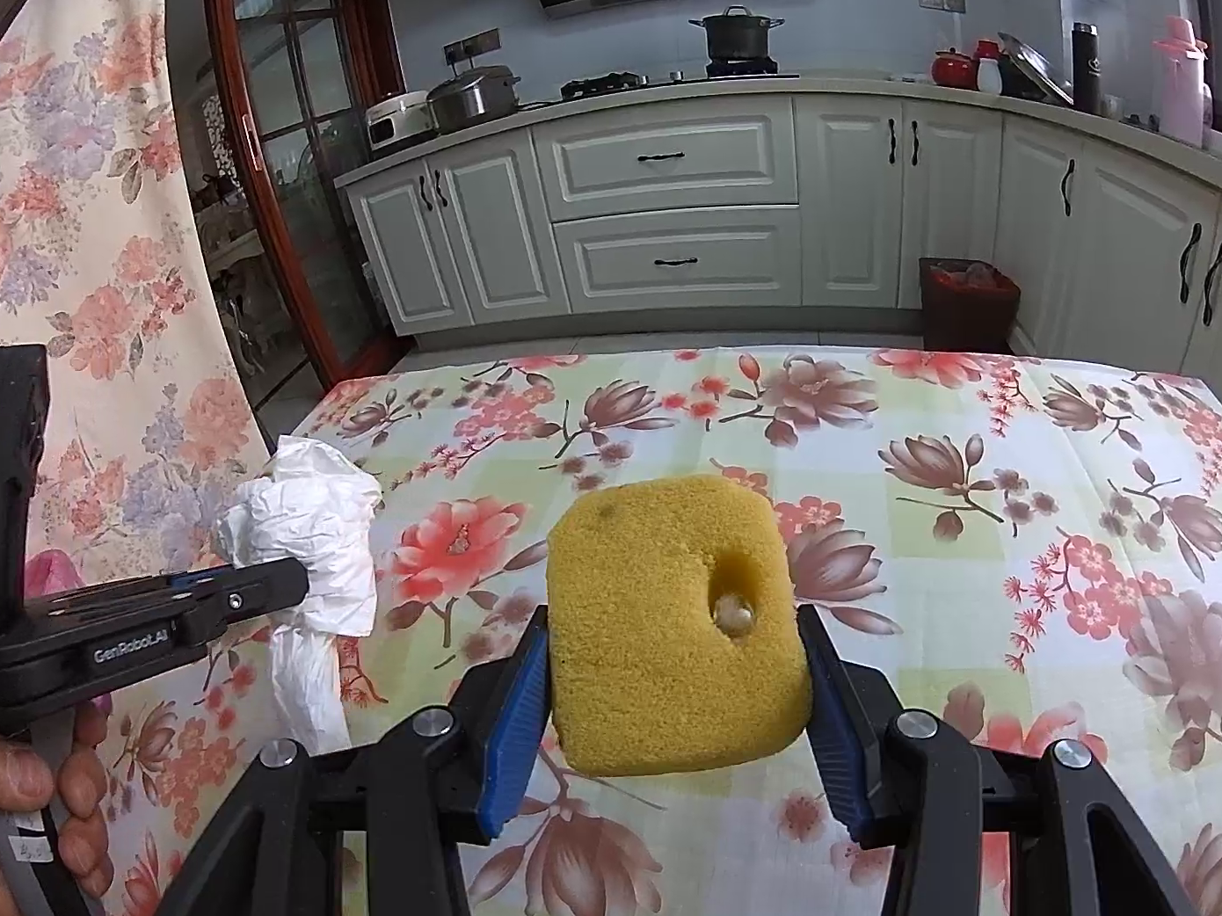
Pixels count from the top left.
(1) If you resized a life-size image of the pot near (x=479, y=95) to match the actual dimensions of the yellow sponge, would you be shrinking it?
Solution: Yes
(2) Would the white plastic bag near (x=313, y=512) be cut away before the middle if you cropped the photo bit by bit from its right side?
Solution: No
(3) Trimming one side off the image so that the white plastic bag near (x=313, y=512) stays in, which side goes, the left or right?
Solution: Right
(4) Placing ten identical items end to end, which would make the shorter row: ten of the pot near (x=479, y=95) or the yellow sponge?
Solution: The yellow sponge
